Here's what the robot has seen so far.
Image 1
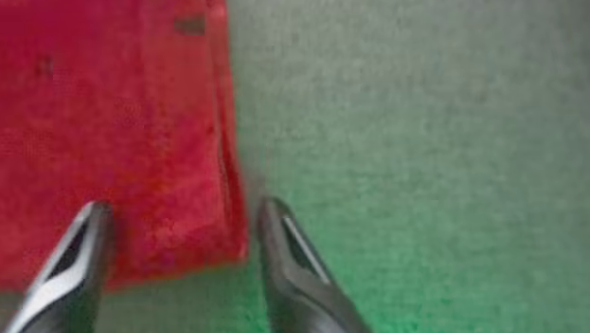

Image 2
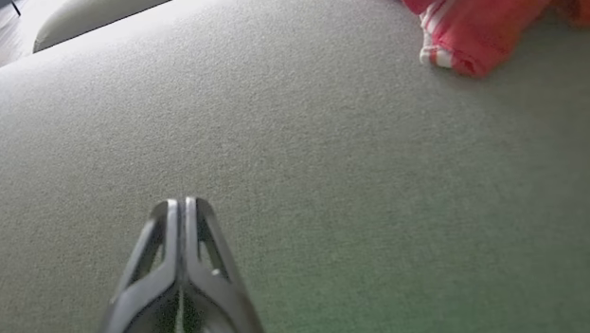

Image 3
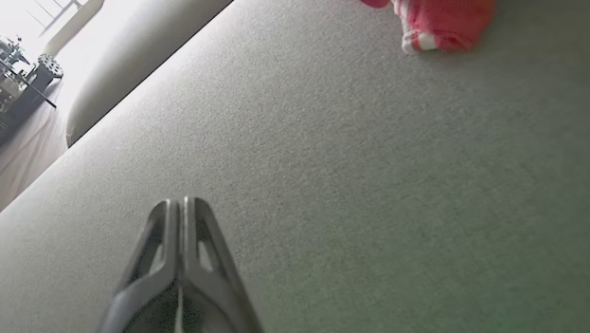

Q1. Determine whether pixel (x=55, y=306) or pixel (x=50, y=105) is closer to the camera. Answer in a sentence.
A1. In the depth comparison of pixel (x=55, y=306) and pixel (x=50, y=105), the closer one is pixel (x=55, y=306).

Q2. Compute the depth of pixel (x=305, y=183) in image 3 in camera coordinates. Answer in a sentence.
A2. The depth of pixel (x=305, y=183) in image 3 is 23.9 cm.

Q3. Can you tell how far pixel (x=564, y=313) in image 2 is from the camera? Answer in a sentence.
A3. The estimated depth of pixel (x=564, y=313) in image 2 from the camera is 17.6 cm.

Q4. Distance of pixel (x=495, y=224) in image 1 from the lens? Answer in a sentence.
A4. The range from the camera to pixel (x=495, y=224) in image 1 is 11.5 cm.

